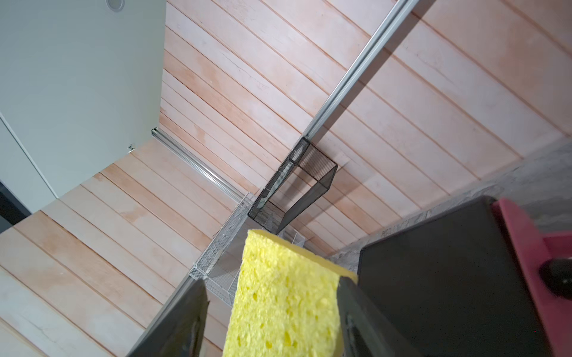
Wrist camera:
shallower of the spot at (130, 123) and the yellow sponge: yellow sponge
